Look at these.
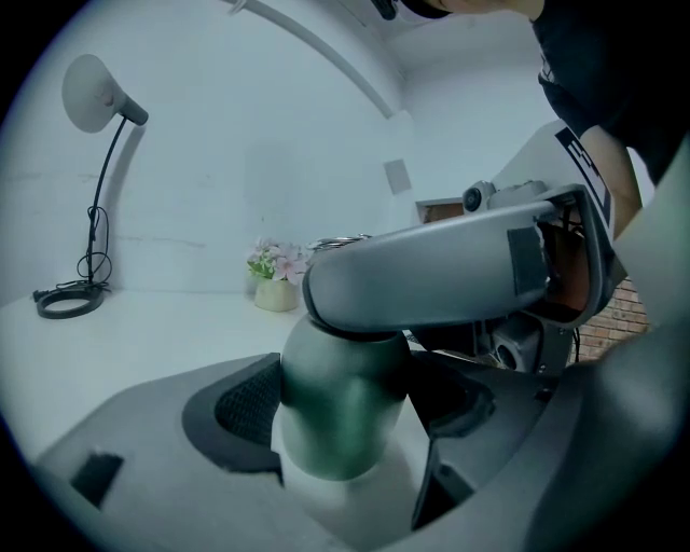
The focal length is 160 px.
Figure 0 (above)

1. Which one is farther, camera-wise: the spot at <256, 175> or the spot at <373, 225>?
the spot at <373, 225>
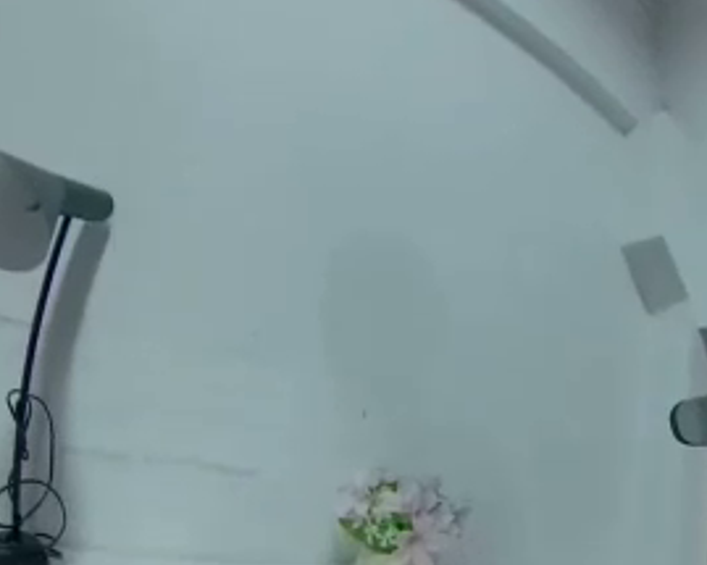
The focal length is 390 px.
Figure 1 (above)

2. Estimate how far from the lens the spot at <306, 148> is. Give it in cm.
roughly 76.8cm
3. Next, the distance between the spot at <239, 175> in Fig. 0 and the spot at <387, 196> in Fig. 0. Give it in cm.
roughly 92.2cm
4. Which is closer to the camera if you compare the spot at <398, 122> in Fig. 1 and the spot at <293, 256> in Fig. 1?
the spot at <293, 256> in Fig. 1
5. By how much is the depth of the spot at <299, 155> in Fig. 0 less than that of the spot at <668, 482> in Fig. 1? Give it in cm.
14.7cm
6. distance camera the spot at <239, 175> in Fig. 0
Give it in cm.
roughly 41.8cm
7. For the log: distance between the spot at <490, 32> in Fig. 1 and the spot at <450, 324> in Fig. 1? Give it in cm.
roughly 86.9cm
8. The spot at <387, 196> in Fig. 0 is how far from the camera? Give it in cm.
roughly 105.0cm
